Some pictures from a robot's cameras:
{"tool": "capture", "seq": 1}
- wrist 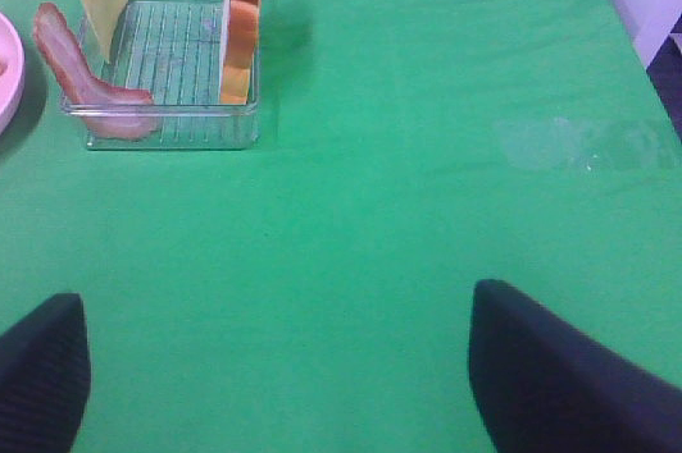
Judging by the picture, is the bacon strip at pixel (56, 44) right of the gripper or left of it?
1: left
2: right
1
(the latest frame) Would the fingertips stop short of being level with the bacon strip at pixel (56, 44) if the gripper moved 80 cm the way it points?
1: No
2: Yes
1
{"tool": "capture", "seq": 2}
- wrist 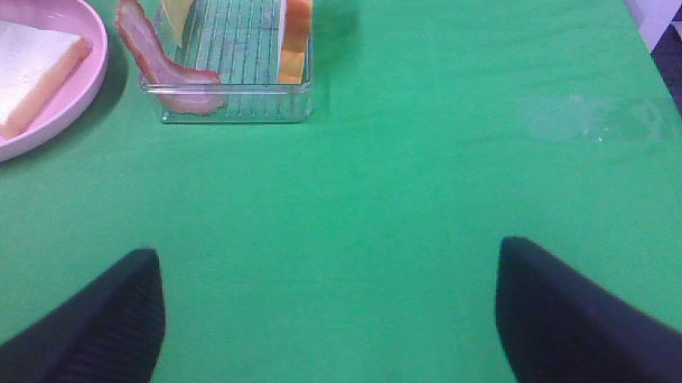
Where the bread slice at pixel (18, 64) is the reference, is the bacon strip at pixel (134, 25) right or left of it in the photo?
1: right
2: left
1
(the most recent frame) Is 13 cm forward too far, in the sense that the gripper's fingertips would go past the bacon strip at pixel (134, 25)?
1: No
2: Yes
1
